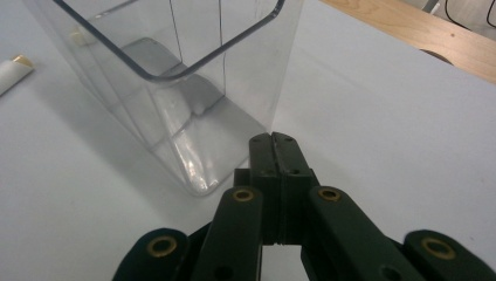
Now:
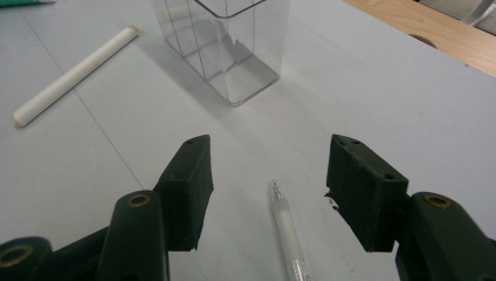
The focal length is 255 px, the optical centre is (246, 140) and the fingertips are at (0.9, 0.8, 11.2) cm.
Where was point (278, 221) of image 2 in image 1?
out of view
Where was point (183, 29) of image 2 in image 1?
[94, 68]
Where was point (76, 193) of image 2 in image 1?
out of view
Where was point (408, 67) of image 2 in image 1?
[442, 101]
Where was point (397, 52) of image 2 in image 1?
[420, 78]
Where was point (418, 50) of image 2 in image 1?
[447, 76]
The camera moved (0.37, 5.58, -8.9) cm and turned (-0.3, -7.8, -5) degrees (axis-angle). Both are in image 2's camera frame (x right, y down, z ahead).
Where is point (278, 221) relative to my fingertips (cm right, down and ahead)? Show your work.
Match in image 1: out of view, so can't triangulate
Depth ≈ 17.2 cm
Right of the camera = (x - centre x) * depth / focal length = (278 - 246) * 17.2 / 255 = 2.2 cm
Down from the camera = (y - centre y) * depth / focal length = (221 - 140) * 17.2 / 255 = 5.5 cm
From the fingertips = (right, down, depth) - fingertips = (2.2, 5.5, 17.2) - (0.9, 0.8, 11.2) = (1.3, 4.7, 6.0) cm
Would closing now pinch that exact spot? no
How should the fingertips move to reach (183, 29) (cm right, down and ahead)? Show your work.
Match in image 1: (94, 68)
Lens distortion: small
Without the rotation = (94, 68) rotated by (0.3, 7.8, 5) degrees = (144, 61)
Parallax in x = 144 - 183 = -39 px
Pixels from centre = 144 - 246 = -102 px
Depth = (focal length * move right - pixels from centre * move ahead) / parallax = (255 * 0.37 - (-102) * (-8.9)) / (-39) = (94.35 - 907.8) / (-39) = -813.45 / (-39) = 20.9 cm
Right of the camera ≈ -5.3 cm
Down from the camera ≈ -9.2 cm
From the fingertips = (right, down, depth) - fingertips = (-5.3, -9.2, 20.9) - (0.9, 0.8, 11.2) = (-6.2, -10.0, 9.7) cm
Would closing now pinch that exact spot? no
